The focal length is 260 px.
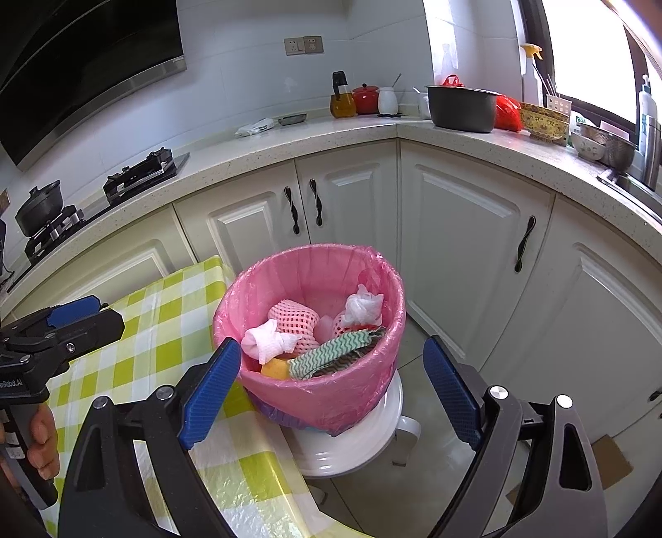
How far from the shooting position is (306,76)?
2.894 feet

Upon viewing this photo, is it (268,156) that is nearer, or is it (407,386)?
(268,156)

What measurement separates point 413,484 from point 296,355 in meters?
0.654

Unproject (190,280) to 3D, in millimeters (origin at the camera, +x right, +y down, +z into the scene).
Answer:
(-310, 14, 498)

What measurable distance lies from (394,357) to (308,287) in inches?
8.53

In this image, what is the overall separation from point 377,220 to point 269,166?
37.0cm

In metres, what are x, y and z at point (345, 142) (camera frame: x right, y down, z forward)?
(0.030, -0.308, 0.545)

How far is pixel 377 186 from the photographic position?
688 mm

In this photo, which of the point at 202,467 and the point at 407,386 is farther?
the point at 407,386

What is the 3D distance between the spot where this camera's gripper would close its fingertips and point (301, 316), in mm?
252

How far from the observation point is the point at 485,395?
71 mm

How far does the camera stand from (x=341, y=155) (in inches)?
23.24

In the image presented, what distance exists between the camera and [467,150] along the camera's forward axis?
41.5 cm

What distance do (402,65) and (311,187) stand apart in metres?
0.631

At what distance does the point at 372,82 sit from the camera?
0.871m

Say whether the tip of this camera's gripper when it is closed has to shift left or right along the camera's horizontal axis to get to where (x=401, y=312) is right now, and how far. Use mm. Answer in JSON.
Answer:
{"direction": "right", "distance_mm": 74}

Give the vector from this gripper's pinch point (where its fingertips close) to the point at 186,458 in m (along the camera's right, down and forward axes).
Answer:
(-0.042, 0.015, -0.081)

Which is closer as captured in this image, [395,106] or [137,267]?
[137,267]

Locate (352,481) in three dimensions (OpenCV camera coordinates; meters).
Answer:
(0.062, 0.653, 0.603)

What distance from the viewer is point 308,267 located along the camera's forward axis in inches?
16.30

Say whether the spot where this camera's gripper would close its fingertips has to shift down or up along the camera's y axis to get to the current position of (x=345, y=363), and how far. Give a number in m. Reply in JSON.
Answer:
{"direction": "down", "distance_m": 0.074}

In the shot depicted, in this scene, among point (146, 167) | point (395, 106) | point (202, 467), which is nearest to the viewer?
point (202, 467)

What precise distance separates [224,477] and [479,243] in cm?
63.9

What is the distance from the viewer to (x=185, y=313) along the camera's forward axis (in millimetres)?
418

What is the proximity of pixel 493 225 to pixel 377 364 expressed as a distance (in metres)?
0.424

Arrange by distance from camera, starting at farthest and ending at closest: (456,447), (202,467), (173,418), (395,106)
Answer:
1. (395,106)
2. (456,447)
3. (202,467)
4. (173,418)

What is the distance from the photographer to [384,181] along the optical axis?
0.687 meters
